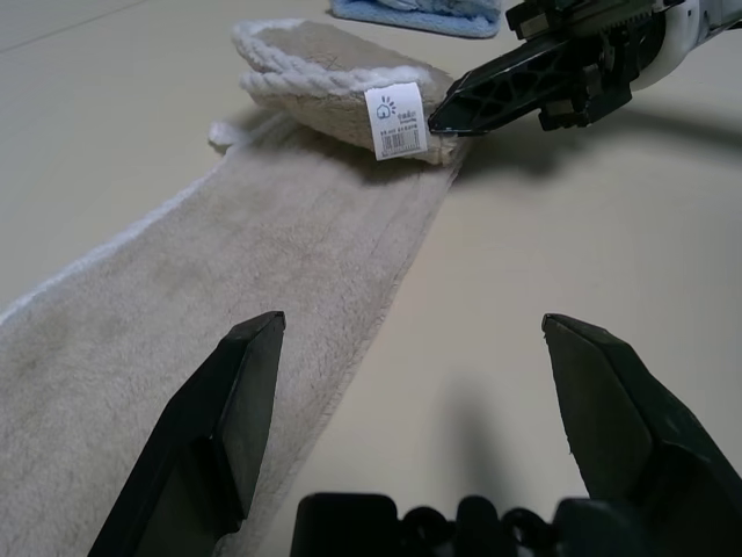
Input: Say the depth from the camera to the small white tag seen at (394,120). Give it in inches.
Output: 9.2 in
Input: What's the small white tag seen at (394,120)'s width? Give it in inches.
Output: 1.1 in
